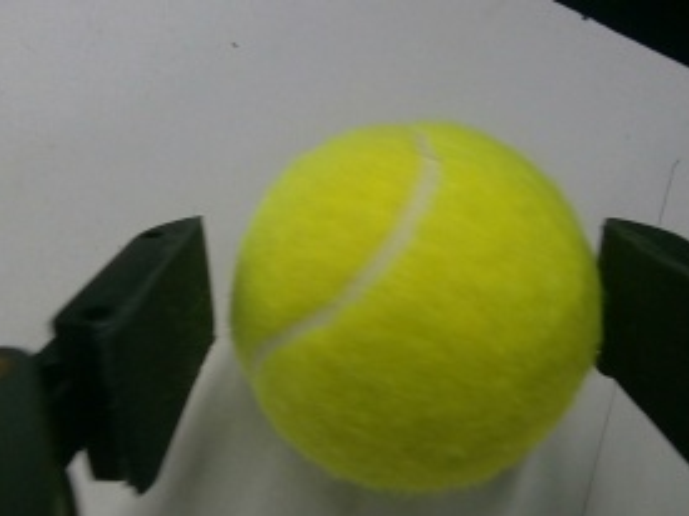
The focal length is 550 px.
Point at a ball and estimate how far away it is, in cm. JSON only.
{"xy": [417, 306], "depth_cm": 7.3}
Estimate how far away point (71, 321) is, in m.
0.071
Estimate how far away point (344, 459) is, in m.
0.085
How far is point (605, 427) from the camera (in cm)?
13.9
